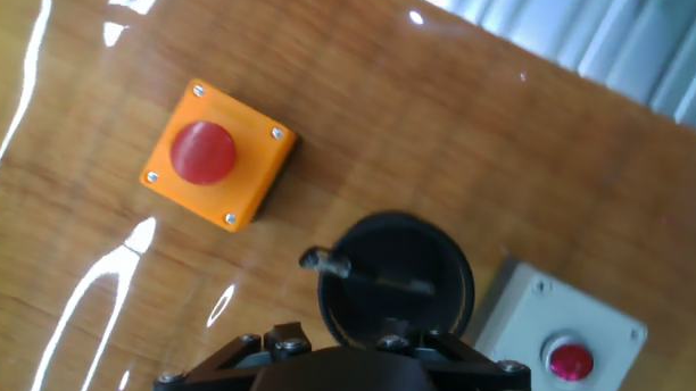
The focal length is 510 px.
Query: Give the pixel coordinates of a red button.
Result: (217, 157)
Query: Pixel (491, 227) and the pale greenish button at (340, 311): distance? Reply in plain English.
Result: The camera can't see the pale greenish button from here.
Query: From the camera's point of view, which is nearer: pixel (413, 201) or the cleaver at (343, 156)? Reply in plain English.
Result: The camera can't see the cleaver from here.
